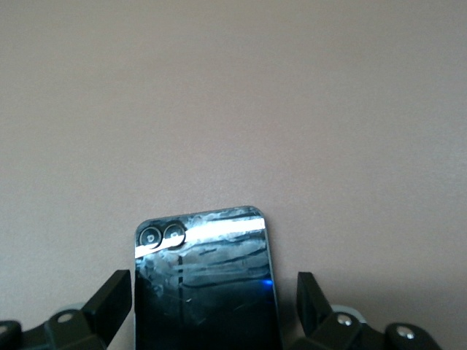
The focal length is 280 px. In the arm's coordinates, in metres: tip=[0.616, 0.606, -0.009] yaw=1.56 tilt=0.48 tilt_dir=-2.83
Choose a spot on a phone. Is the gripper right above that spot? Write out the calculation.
Phone: at (205, 292)
Going straight down, the gripper lands at: (216, 278)
Error right in the picture ≈ -0.001 m
Error up in the picture ≈ -0.006 m
Picture right, in the arm's axes = (cos(yaw), sin(yaw)) = (cos(1.56), sin(1.56)) = (0.011, 1.000)
Picture up, in the arm's axes = (-sin(yaw), cos(yaw)) = (-1.000, 0.011)
Move = error right × picture right + error up × picture up = -0.001 × (0.011, 1.000) + (-0.006) × (-1.000, 0.011) = (0.006, -0.001) m
Target = tip + move = (0.616, 0.606) + (0.006, -0.001) = (0.622, 0.605) m
Distance to move = √(0.006² + (-0.001)²) = 0.006 m
Lined up (within 0.02 m)? 0.006 < 0.02, so yes
